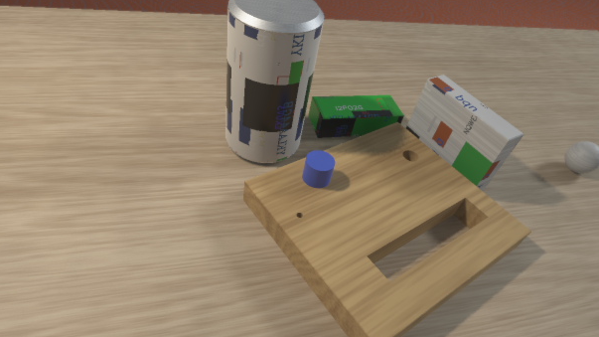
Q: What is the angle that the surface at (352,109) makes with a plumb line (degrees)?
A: Roughly 90°.
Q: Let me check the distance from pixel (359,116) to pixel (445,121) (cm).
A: Roughly 8 cm.
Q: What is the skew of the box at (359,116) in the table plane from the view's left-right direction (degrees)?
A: Roughly 14°.
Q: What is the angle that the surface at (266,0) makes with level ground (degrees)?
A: Roughly 0°.
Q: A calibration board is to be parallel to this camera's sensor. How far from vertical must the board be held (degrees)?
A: Roughly 43°.
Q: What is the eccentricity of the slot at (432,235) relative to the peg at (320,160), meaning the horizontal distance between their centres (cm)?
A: Roughly 9 cm.
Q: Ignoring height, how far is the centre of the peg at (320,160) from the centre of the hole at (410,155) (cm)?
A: Roughly 9 cm.
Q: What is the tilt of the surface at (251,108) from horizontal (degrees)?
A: Roughly 90°.
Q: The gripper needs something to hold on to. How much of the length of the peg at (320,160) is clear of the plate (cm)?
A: Roughly 2 cm.
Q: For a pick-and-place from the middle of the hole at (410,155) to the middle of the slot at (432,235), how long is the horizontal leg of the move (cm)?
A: Roughly 8 cm.
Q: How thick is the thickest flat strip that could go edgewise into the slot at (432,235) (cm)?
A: Roughly 2 cm.
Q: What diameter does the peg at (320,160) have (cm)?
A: Roughly 2 cm.
